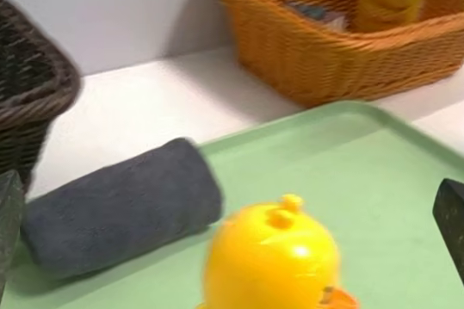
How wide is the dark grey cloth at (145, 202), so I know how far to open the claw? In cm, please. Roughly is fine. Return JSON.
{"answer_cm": 5}
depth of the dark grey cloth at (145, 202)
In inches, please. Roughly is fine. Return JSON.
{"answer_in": 13}
